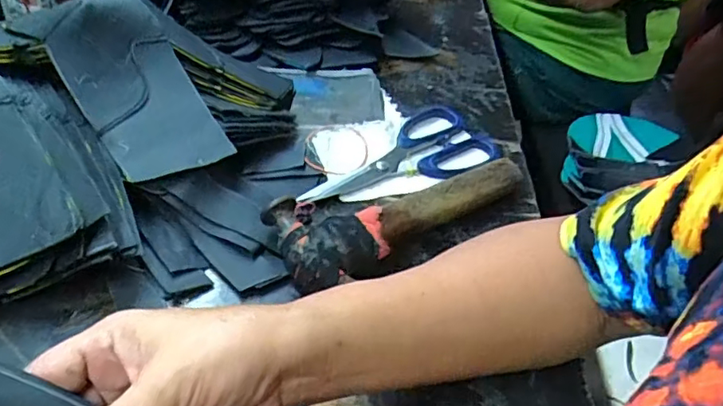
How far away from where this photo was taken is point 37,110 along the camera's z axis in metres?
0.41

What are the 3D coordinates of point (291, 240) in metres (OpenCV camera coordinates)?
(-0.049, 0.026, 0.396)

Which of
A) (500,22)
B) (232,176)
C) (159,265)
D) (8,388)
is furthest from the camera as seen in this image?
(500,22)

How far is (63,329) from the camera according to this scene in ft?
1.24

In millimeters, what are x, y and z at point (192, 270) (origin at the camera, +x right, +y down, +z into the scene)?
(-122, 48, 411)

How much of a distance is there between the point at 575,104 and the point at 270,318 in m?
0.82

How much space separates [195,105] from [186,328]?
229 millimetres

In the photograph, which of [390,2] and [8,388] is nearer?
[8,388]

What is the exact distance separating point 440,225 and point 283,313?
20.1 centimetres

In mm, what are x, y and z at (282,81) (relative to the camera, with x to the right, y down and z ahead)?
(-78, -120, 558)

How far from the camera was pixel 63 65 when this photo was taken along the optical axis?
415 millimetres

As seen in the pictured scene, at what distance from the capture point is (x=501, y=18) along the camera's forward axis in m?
0.94

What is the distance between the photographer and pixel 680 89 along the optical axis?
5.009 feet

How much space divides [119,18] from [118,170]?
11.9 cm

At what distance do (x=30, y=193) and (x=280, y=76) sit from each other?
10.37 inches

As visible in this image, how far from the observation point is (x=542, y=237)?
368 millimetres

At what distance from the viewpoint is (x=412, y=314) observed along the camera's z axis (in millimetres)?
313

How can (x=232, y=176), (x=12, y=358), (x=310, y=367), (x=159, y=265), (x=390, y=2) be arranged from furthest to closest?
(x=390, y=2) → (x=232, y=176) → (x=159, y=265) → (x=12, y=358) → (x=310, y=367)

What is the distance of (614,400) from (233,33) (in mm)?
559

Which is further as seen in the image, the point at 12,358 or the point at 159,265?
the point at 159,265

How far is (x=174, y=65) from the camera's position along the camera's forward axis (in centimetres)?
44.9

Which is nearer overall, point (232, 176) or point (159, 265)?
point (159, 265)

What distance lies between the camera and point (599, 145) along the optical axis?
91.4cm
